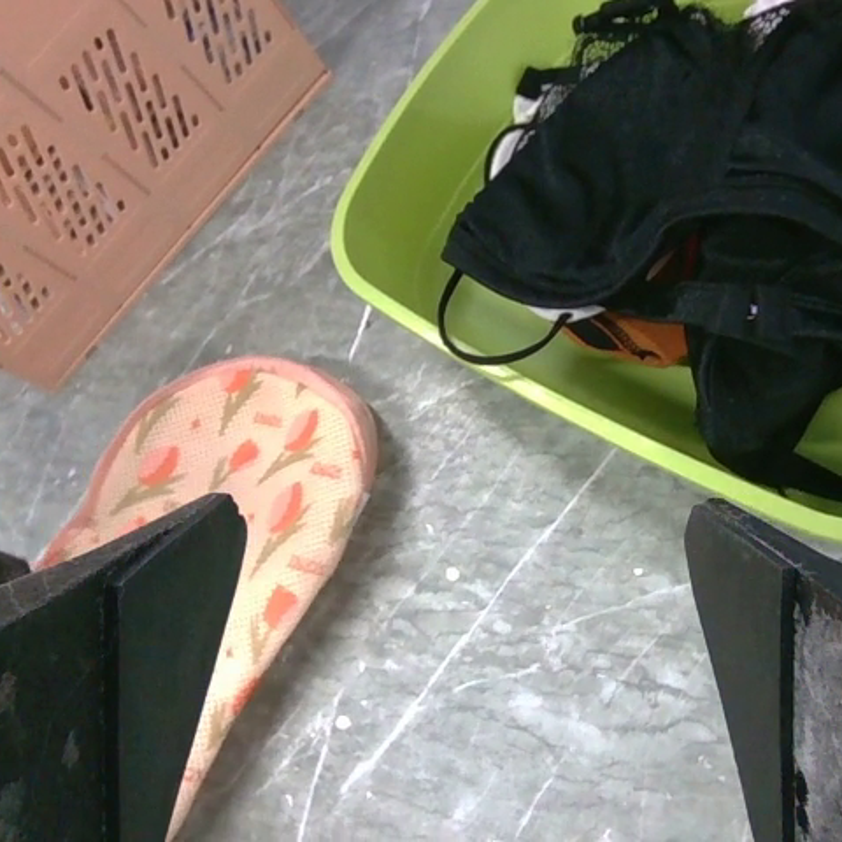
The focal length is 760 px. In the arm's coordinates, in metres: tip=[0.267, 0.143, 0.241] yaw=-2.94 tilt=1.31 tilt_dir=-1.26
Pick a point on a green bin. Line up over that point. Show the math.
Green bin: pixel (630, 402)
Where the gripper would land: (662, 654)
Gap right in the picture ≈ -0.005 m
Gap up in the picture ≈ 0.125 m
Picture right, in the arm's axes = (cos(yaw), sin(yaw)) = (cos(-2.94), sin(-2.94)) = (-0.980, -0.200)
Picture up, in the arm's axes = (-sin(yaw), cos(yaw)) = (0.200, -0.980)
Move = gap right * picture right + gap up * picture up = -0.005 * (-0.980, -0.200) + 0.125 * (0.200, -0.980) = (0.030, -0.121) m
New position = tip + move = (0.267, 0.143) + (0.030, -0.121) = (0.297, 0.022) m
Length of the move = sqrt(0.030^2 + (-0.121)^2) = 0.125 m
Lined up already (within 0.02 m)? 0.125 >= 0.02, so no
